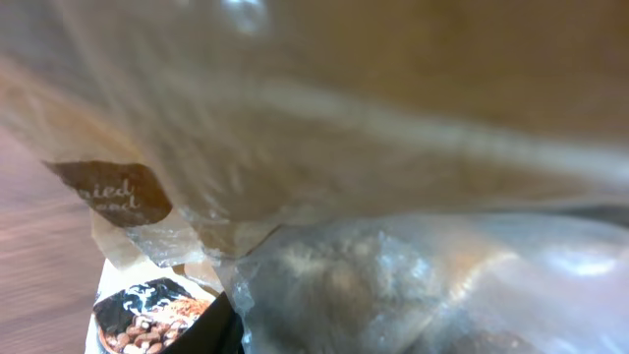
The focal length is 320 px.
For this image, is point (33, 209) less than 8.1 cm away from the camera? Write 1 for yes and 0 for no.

0

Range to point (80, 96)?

17.9 cm

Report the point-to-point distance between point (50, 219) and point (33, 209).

1.0 cm

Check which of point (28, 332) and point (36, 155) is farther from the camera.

point (28, 332)

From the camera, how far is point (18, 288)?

20.4 cm

